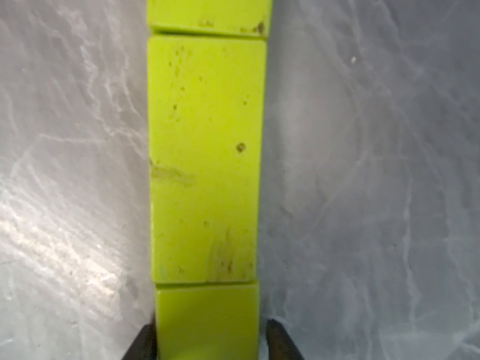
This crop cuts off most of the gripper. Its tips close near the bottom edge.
In 3D, how far are the fingertips from the small green cube in centimeters?
=> Approx. 1.4 cm.
